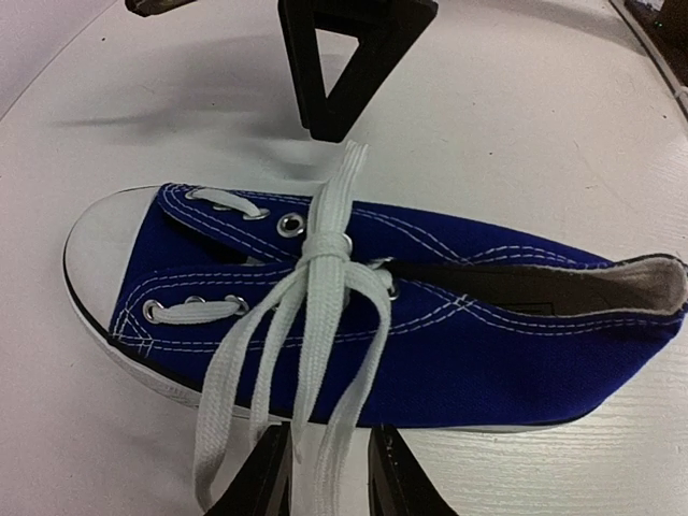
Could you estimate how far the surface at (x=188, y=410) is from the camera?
14.1 cm
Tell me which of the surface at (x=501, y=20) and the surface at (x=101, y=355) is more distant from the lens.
The surface at (x=501, y=20)
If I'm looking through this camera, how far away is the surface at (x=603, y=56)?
24.9 cm
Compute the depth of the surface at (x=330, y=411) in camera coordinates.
11.5 cm
